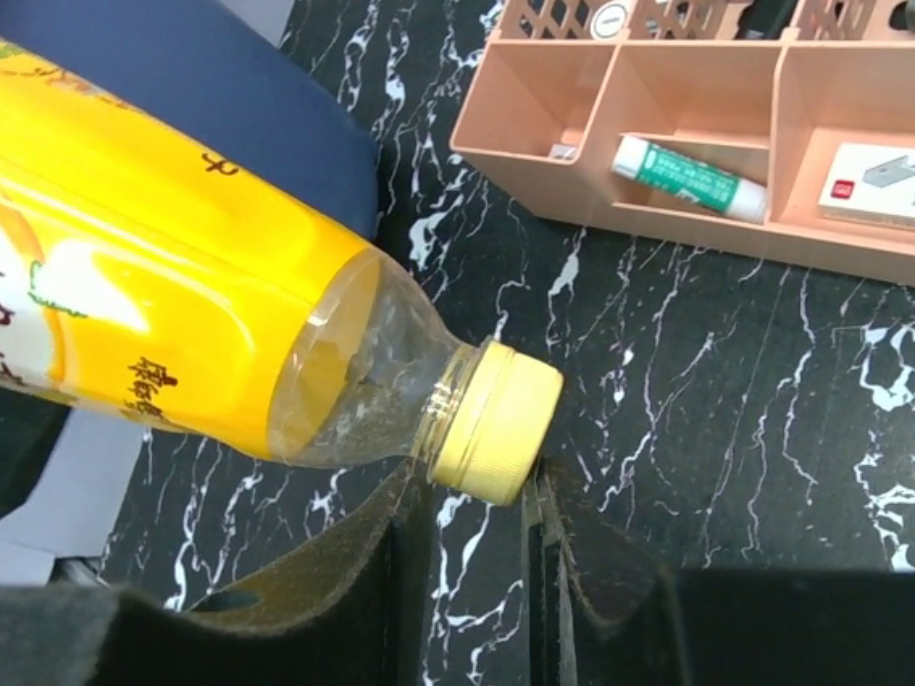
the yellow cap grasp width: 0.017 m
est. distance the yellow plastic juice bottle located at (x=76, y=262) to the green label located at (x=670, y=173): 0.275 m
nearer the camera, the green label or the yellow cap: the yellow cap
